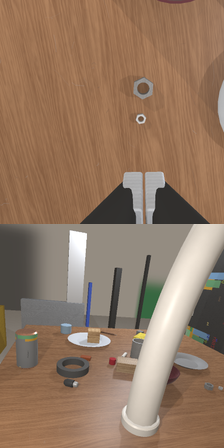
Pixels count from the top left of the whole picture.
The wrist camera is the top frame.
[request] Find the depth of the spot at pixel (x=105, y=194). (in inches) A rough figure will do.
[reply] Roughly 17 inches.
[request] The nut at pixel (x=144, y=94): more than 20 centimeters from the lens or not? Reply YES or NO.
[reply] YES.
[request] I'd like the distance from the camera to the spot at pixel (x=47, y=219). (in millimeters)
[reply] That's 459 millimeters.
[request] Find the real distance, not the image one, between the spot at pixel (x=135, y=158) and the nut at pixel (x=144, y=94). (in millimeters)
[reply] I get 99 millimeters.
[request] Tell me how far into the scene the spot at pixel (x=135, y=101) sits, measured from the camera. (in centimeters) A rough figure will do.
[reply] Depth: 41 centimeters.
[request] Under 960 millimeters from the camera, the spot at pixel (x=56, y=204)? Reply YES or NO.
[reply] YES.
